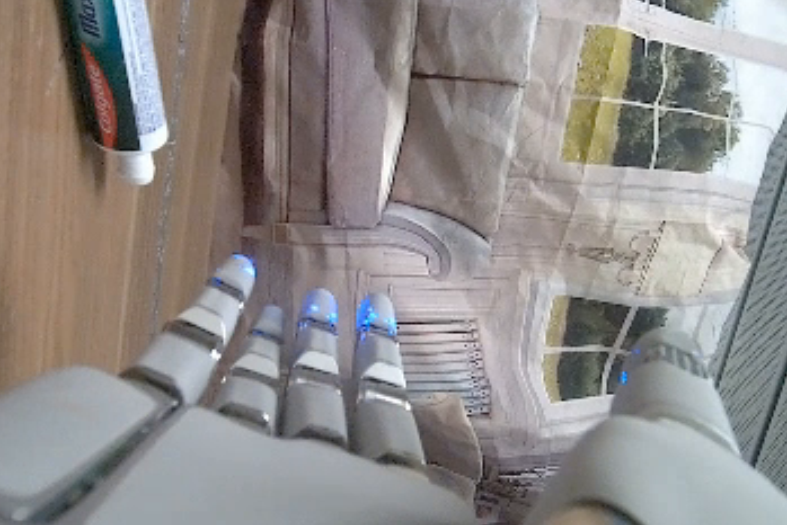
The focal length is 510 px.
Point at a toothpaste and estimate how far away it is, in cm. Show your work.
Location: (104, 23)
Endpoints: (70, 46), (150, 32)
Apparent span = √((150 - 70)² + (46 - 32)²) = 81 px
True span ≈ 3.5 cm
Distance = focal length × true span / apparent span = 510 × 3.5 / 81 = 22.0 cm
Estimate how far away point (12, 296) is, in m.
0.215
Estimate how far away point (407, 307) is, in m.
0.685
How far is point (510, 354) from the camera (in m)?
0.773
